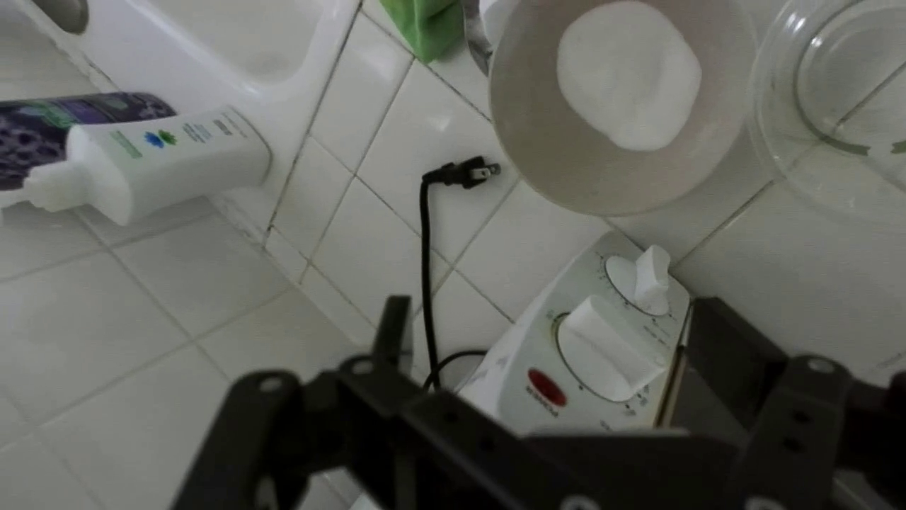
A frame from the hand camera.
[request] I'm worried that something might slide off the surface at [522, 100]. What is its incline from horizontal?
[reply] Approximately 61°
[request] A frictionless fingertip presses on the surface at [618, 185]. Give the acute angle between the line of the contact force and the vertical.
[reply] Approximately 62°
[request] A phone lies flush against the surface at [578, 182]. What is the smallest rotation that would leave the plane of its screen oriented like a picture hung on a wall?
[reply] Approximately 30°
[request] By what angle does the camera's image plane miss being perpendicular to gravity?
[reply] Approximately 36°
